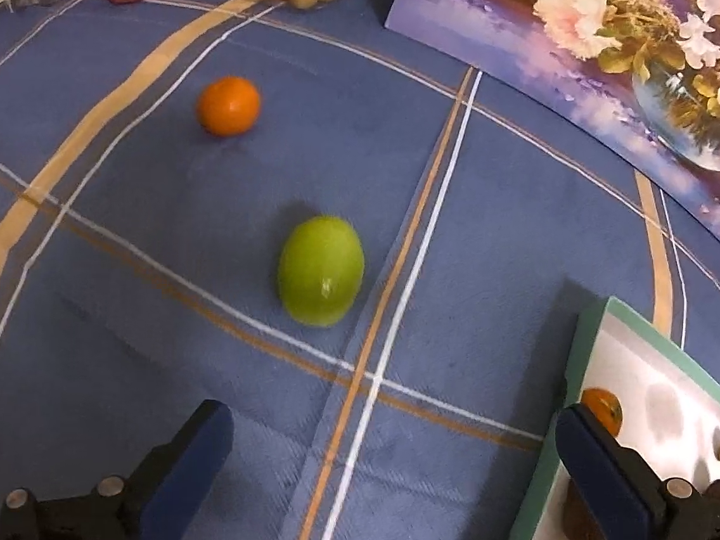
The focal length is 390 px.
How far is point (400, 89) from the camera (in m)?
0.27
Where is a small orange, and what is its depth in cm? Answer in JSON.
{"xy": [228, 104], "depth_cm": 18.9}
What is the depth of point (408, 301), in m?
0.20
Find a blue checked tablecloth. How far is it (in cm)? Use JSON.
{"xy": [87, 249], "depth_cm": 15.9}
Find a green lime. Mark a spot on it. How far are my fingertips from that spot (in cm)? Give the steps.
Where the fingertips would meet: at (390, 390), depth ≈ 13.1 cm
Green lime: at (320, 279), depth ≈ 16.2 cm
Ahead = object depth - fingertip depth = 16.2 - 13.1 = 3.1 cm
Right of the fingertips ≈ -2.9 cm
Down from the fingertips ≈ -3.9 cm
Distance = sqrt(ahead^2 + right^2 + down^2) = sqrt(3.1^2 + (-2.9)^2 + (-3.9)^2) = 5.8 cm
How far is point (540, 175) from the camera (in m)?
0.27
